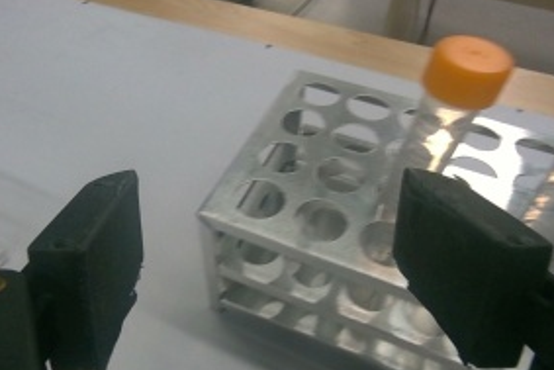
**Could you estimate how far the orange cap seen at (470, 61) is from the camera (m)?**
0.110

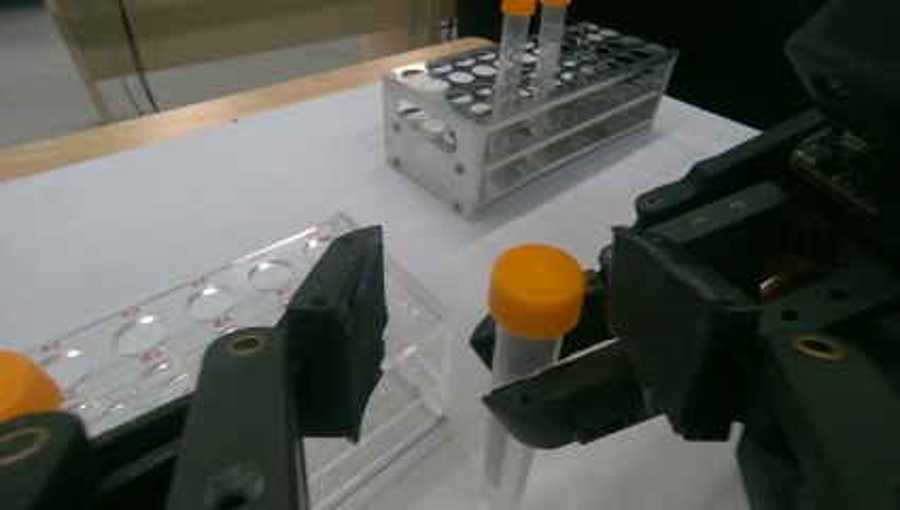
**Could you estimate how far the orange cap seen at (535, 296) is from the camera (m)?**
0.098

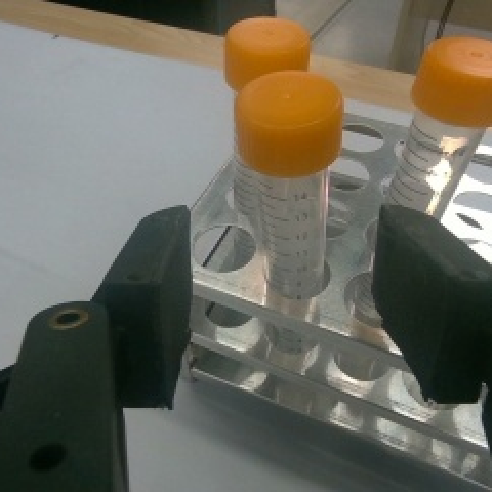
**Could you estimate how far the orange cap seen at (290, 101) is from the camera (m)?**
0.082

